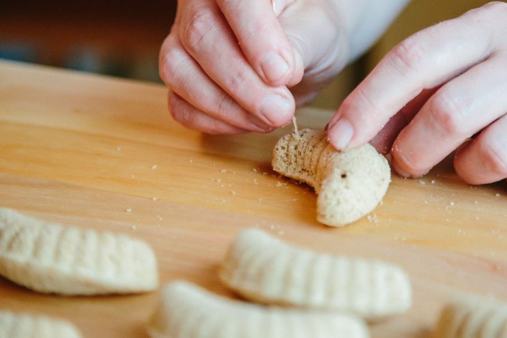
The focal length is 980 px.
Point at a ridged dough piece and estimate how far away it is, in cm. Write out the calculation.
Pixel: (314, 278)
Opposite edges: (224, 260), (411, 297)
Span in the image = √((411 − 224)² + (297 − 260)²) = 191 px
Real span ≈ 6.0 cm
Distance = focal length × real span ÷ span in the image = 980 × 6.0 ÷ 191 = 30.8 cm
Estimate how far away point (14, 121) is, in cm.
45.8
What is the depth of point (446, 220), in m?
0.377
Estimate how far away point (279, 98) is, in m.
0.402
